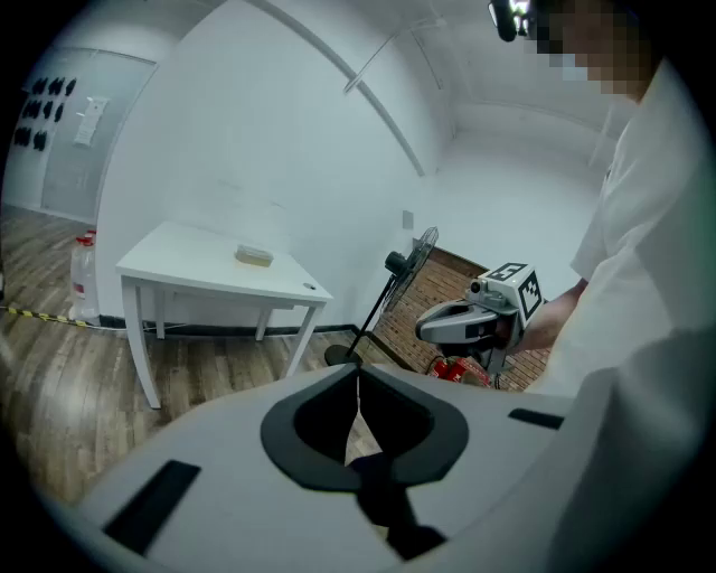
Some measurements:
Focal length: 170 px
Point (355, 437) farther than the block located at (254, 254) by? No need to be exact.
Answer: By about 0.3 m.
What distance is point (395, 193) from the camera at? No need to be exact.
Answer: I'd estimate 1.6 m.
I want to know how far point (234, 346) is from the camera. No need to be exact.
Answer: 1.2 m, roughly.
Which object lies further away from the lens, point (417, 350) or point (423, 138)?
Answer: I'd go with point (417, 350).
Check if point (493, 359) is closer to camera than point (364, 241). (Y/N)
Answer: Y.
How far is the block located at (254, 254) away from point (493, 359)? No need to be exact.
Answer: Just about 0.8 m.
